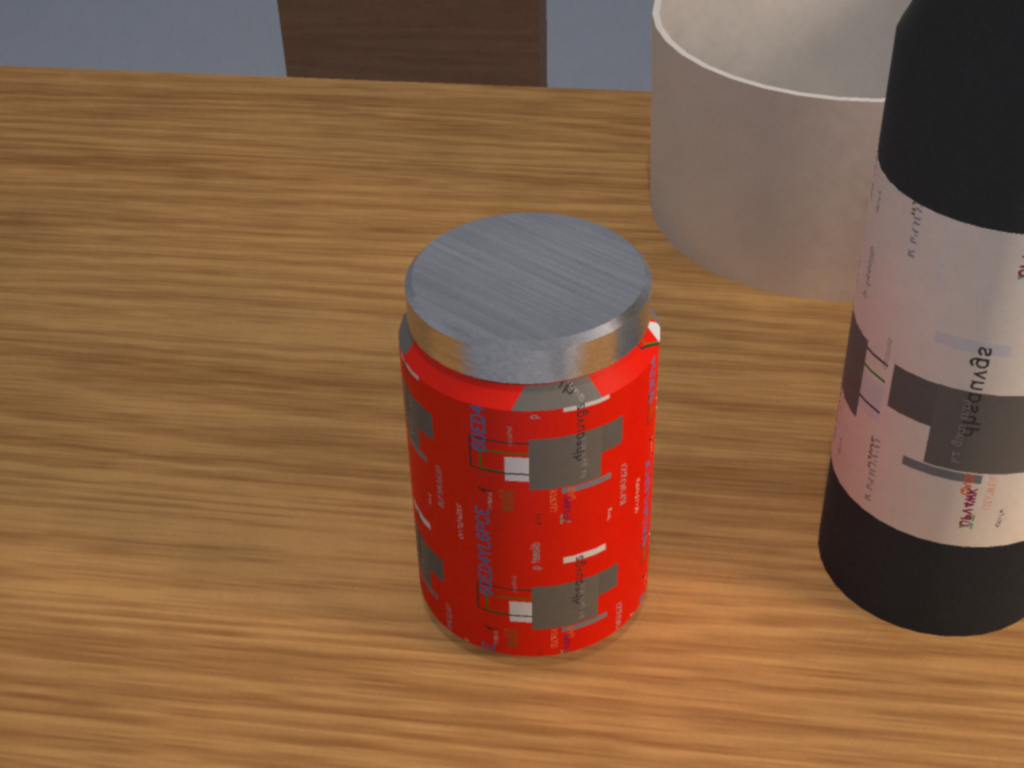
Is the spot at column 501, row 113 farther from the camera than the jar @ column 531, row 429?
Yep
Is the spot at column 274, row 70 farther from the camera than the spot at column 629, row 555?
Yep
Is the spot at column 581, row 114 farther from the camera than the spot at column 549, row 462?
Yep
